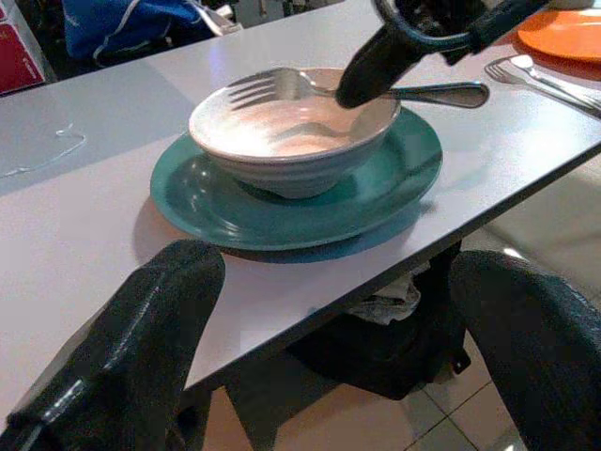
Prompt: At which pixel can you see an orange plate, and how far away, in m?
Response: [563, 29], 0.527 m

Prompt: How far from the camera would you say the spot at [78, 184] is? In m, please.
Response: ~0.359 m.

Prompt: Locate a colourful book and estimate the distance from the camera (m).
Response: No colourful book visible.

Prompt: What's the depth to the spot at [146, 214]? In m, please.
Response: ~0.306 m.

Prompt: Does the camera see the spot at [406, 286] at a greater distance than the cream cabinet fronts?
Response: Not in this picture.

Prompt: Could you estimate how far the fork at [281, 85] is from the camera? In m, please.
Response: ~0.321 m.

